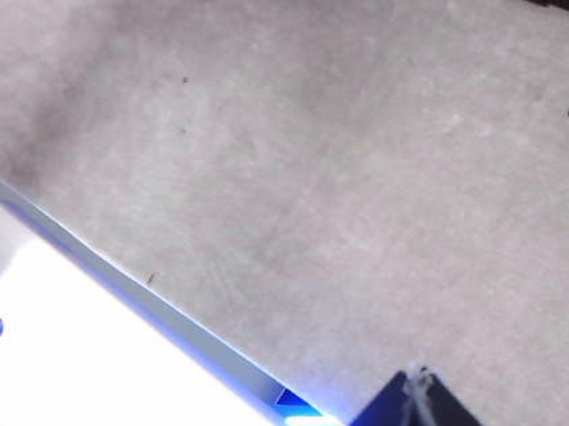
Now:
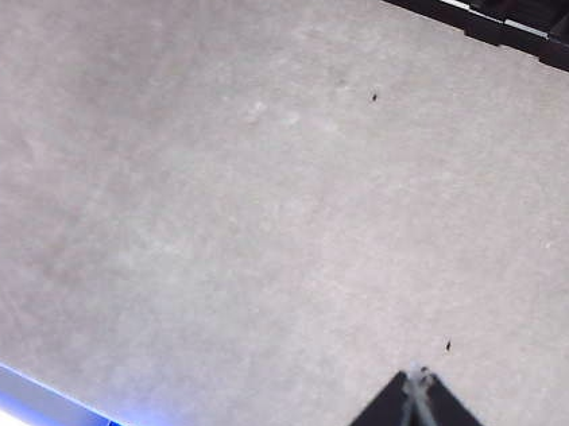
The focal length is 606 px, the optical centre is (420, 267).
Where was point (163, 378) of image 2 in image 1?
[346, 363]
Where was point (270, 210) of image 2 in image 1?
[456, 217]
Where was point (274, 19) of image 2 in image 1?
[478, 36]
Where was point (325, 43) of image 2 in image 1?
[525, 59]
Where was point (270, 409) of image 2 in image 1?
hidden
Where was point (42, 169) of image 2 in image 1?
[263, 166]
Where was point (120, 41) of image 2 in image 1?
[339, 55]
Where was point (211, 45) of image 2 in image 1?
[417, 60]
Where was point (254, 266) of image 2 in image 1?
[436, 268]
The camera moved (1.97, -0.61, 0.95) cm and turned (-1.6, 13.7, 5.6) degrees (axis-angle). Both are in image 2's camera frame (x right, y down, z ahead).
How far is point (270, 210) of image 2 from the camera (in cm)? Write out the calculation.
Match in image 1: (456, 217)
Lens distortion: small
Without the rotation = (456, 217) rotated by (1.6, -13.7, -5.6) degrees = (304, 203)
Shift in x = 304 - 270 = 34 px
Pixels from centre = 304 - 420 = -116 px
Depth = (focal length × move right - pixels from centre × move ahead) / shift = (606 × 1.97 - (-116) × 0.95) / 34 = (1193.82 - (-110.2)) / 34 = 1304.02 / 34 = 38.4 cm
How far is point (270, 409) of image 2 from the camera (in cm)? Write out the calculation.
Match in image 1: hidden, so can't triangulate
Depth ≈ 37.7 cm
